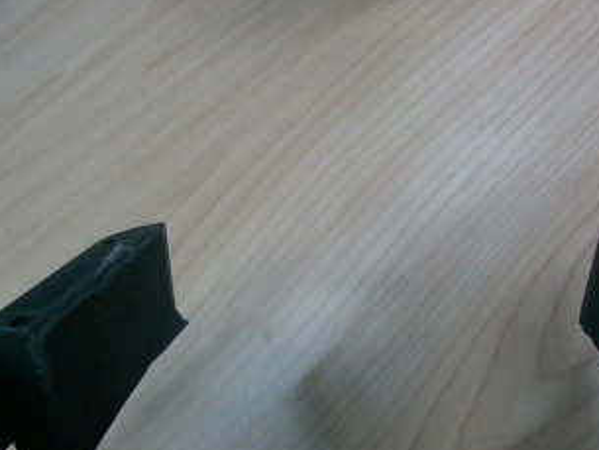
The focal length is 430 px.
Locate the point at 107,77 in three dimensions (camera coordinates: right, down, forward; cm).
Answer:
(-10.2, -7.9, 23.5)

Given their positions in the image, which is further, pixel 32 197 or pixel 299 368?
pixel 32 197

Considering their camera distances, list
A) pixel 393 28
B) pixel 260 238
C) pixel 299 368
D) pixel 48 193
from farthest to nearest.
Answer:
pixel 48 193, pixel 393 28, pixel 260 238, pixel 299 368

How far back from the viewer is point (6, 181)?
217 mm

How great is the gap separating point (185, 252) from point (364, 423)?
0.086 metres

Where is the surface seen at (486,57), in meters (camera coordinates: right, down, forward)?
(0.070, -0.062, 0.153)

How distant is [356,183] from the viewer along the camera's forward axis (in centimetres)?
14.5

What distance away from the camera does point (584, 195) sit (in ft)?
0.376

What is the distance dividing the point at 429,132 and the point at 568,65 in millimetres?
53

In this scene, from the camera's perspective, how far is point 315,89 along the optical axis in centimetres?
17.5

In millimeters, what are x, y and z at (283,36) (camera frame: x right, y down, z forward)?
(-7, -88, 201)

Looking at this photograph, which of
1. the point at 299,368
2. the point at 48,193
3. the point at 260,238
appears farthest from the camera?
the point at 48,193

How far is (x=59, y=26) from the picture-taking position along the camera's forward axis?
288 millimetres

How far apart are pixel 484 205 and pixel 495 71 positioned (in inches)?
2.23

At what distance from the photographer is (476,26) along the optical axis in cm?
16.2

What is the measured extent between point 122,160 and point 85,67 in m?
0.091

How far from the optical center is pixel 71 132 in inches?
8.66

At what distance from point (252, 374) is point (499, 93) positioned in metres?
0.124

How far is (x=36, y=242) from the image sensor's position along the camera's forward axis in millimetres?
187

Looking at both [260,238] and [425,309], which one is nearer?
[425,309]

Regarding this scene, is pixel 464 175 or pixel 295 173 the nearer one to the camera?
pixel 464 175

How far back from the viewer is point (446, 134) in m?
0.142

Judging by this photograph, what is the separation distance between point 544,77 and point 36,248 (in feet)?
0.681
